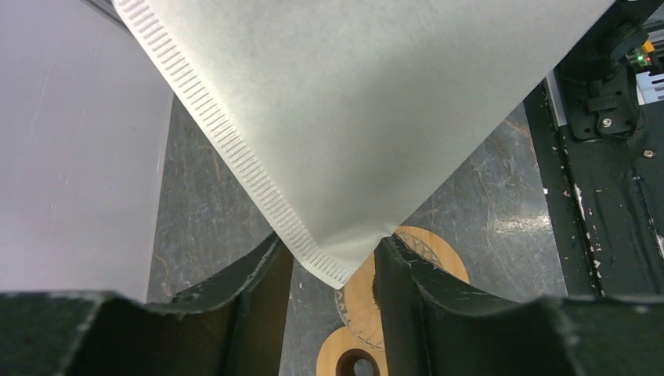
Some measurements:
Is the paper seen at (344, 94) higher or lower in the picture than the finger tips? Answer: higher
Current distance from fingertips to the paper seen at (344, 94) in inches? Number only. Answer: 3.0
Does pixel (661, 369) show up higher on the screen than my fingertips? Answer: no
